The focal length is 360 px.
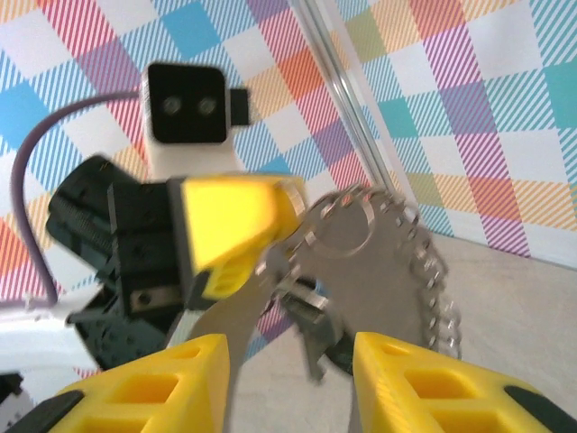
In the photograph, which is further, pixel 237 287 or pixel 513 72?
pixel 513 72

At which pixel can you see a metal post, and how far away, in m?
(347, 100), 0.823 m

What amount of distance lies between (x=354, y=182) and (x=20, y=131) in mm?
701

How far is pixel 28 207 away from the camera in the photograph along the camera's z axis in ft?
2.113

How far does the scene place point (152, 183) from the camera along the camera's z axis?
0.572 feet

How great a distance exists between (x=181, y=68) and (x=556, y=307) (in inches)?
24.77

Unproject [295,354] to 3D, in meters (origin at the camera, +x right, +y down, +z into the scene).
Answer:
(0.023, 0.282, 0.726)

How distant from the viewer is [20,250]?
2.143 feet

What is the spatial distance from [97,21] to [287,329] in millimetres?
724

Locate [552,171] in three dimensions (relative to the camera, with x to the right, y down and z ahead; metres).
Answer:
(0.400, -0.068, 0.524)

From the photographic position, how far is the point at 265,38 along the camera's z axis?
2.471ft

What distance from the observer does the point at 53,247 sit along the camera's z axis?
0.662m

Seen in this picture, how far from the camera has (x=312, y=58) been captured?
0.798 m

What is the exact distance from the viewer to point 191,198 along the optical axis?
12.7cm

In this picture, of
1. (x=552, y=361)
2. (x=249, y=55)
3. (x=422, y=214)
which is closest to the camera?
(x=552, y=361)

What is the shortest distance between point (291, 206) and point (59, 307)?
27.0 cm

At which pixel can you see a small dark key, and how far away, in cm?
(317,316), 10.8 cm

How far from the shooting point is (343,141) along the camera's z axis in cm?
86.1

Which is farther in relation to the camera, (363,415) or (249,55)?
(249,55)
